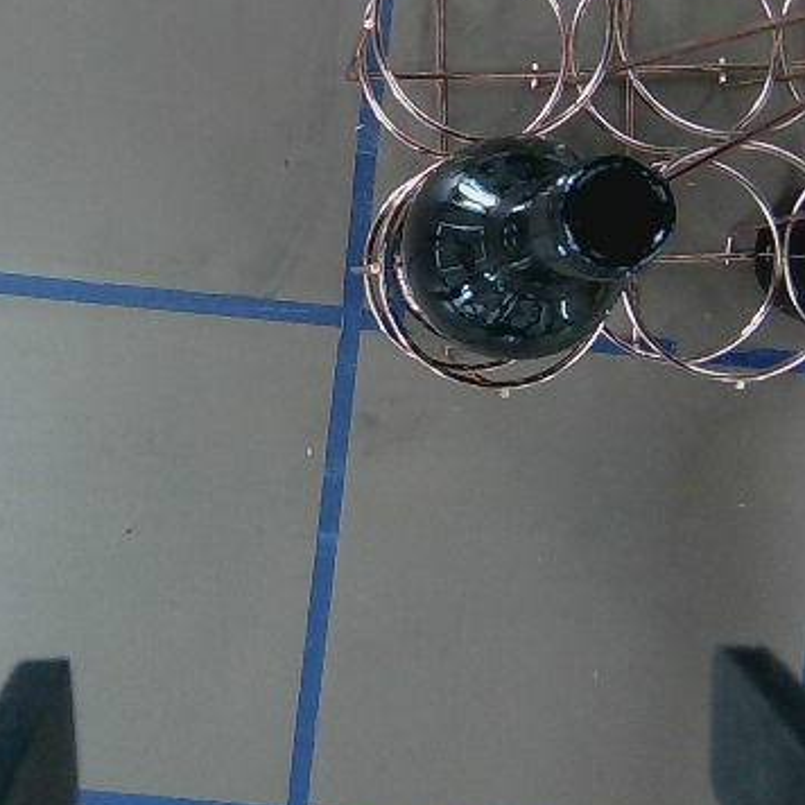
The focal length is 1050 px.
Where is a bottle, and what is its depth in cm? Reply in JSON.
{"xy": [570, 245], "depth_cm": 23.1}
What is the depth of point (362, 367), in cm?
48.4
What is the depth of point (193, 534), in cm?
48.5
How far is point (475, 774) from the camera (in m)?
0.491
